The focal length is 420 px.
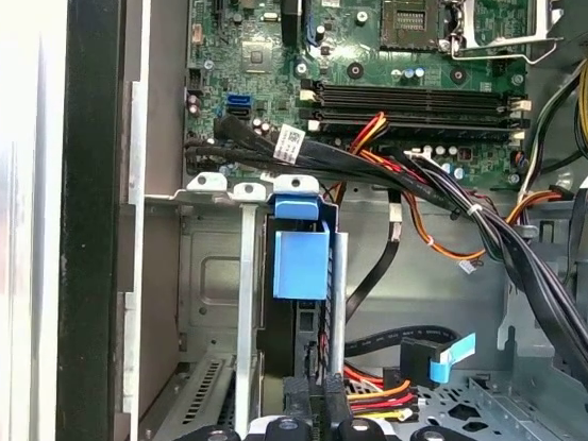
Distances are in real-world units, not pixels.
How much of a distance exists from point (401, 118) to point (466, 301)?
14.8 centimetres

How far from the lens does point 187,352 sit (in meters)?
0.312

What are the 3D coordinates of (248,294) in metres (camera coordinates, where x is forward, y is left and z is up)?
(0.166, 0.018, -0.029)

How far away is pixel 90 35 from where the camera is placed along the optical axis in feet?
0.470

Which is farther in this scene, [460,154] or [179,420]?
[460,154]

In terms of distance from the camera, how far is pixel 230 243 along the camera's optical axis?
31.4cm

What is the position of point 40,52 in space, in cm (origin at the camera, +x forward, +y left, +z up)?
(31.3, 19.1, 12.7)

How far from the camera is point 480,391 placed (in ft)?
0.964

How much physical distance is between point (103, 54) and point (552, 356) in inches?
11.58

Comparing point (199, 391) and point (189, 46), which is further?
point (189, 46)

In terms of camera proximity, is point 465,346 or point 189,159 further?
point 189,159

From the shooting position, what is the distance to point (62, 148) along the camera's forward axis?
5.67 inches

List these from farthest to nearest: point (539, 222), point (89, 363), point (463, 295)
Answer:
point (463, 295) > point (539, 222) > point (89, 363)

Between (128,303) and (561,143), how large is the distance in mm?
319

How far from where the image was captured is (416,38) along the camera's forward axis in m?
0.303

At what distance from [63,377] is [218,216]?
180 mm

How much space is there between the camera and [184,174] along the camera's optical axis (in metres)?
0.304

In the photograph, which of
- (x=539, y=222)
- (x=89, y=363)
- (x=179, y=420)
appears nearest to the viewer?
(x=89, y=363)

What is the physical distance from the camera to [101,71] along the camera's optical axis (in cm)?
14.4

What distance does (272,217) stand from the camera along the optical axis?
0.166 meters

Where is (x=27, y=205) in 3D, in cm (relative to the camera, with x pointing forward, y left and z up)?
(31.5, 20.3, 1.1)

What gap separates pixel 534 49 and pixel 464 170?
0.093 m

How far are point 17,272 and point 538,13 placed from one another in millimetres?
418
